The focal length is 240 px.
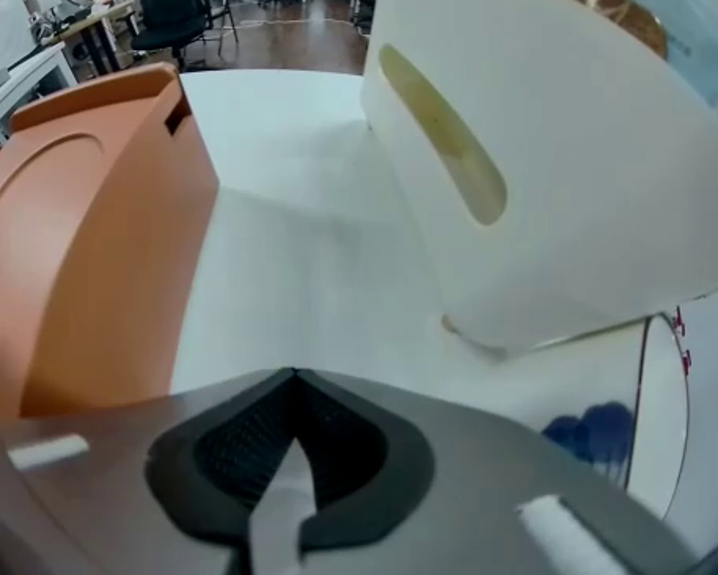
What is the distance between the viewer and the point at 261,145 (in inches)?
5.69

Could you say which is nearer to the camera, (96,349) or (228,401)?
(96,349)

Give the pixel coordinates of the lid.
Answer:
(69, 239)

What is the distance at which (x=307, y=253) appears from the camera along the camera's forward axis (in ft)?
0.407

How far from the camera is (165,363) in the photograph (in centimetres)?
8.2

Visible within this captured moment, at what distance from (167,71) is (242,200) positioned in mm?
82

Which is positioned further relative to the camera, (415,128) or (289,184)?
(289,184)

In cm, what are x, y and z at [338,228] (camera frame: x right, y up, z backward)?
(-1.1, 3.4, -13.3)

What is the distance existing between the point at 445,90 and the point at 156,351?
154mm

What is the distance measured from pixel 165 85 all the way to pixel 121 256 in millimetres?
74

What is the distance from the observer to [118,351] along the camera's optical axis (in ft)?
0.175

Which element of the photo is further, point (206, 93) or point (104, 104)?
point (206, 93)

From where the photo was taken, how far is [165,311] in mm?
81

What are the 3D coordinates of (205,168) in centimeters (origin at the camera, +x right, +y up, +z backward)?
(-8.2, 6.4, -10.0)

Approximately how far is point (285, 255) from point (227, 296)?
3.7 cm

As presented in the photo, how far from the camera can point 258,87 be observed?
17.1cm

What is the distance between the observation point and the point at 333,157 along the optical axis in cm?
15.2

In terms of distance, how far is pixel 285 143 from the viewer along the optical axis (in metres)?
0.149
